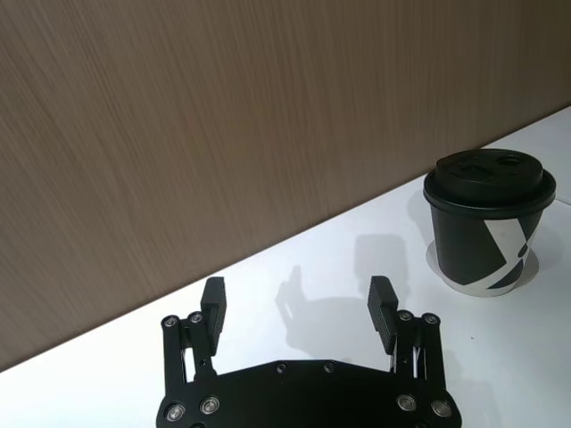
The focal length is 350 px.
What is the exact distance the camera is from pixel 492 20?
0.456 m

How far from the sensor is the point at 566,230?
0.342 metres

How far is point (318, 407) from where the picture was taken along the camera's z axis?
0.107 m

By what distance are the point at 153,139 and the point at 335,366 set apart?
0.278m

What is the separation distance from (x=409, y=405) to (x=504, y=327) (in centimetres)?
20.5

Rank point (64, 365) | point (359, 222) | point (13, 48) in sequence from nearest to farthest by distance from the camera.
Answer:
point (13, 48), point (64, 365), point (359, 222)

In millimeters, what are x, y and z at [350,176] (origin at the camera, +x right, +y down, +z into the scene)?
(84, -50, 449)

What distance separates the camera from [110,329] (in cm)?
36.1

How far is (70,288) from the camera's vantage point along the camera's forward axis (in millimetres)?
344

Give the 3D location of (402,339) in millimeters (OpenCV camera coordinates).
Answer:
(49, 51, 145)

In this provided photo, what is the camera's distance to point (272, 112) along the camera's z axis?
369mm

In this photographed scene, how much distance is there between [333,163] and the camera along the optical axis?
0.429m

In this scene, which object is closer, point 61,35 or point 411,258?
point 61,35

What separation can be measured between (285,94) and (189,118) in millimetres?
104

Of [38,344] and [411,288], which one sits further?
[38,344]

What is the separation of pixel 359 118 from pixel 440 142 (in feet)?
0.505

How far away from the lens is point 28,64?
0.872 ft
